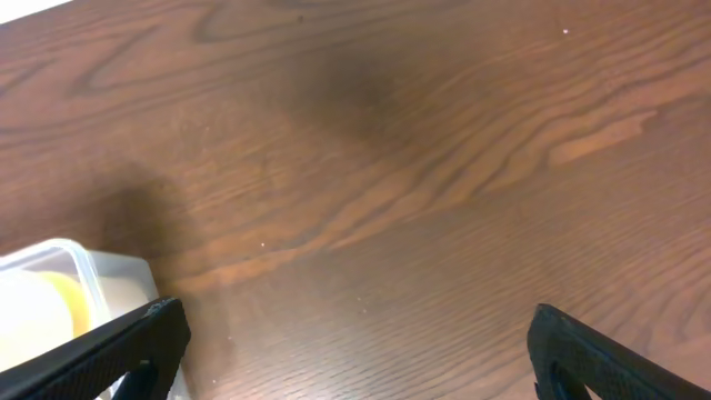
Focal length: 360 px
Query: Give me the depth of the surface at (x=284, y=209). (in centimetres) Return JSON.
Result: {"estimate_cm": 33.7}
Query: Work out how far the surface at (x=579, y=157) is from the camera's viewpoint. (in centimetres) Return JSON.
Result: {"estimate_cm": 33.7}
Query: Which of the surface at (x=37, y=252) and the surface at (x=184, y=212) is the camera farther from? Return JSON.
Result: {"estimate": "surface at (x=184, y=212)"}
Query: For my depth test, please say which of the surface at (x=581, y=381) and the surface at (x=563, y=218) is the farther object. Return JSON.
Result: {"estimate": "surface at (x=563, y=218)"}
Query: Estimate the camera's range to the surface at (x=650, y=330). (in centimetres) Return JSON.
Result: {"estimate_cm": 30.7}
Query: How far do you reckon the surface at (x=579, y=157) is from the surface at (x=37, y=252) in centimetres? Return JSON.
Result: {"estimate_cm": 44.0}
Query: Taking depth into account, what's the distance between the surface at (x=581, y=381) and the surface at (x=284, y=209) in centimetres? Return JSON.
Result: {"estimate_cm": 28.8}
